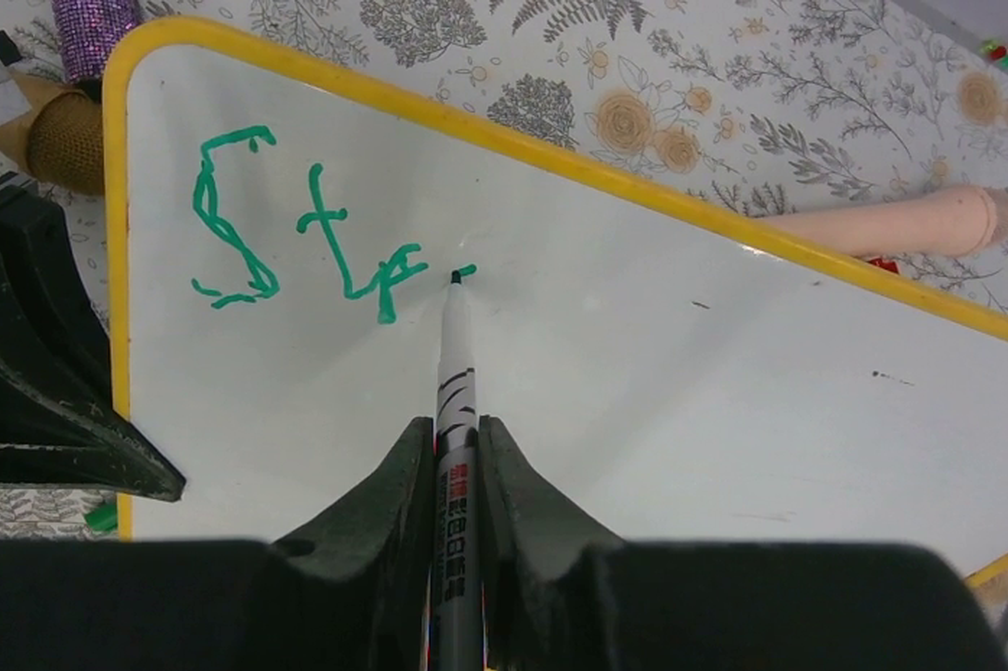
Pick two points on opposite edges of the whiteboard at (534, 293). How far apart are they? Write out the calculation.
True size ≈ 26.6 cm
Edge pixels: (112, 276), (992, 313)
Size in pixels = √((992 - 112)² + (313 - 276)²) = 881 px
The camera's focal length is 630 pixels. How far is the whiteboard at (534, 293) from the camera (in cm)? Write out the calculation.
Depth = focal length · true size / size in pixels = 630 · 26.6 / 881 = 19.0 cm
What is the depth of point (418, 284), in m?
0.191
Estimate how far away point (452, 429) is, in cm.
13.0
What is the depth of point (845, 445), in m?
0.216
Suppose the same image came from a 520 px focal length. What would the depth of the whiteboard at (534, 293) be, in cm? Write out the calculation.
Depth = focal length · true size / size in pixels = 520 · 26.6 / 881 = 15.7 cm
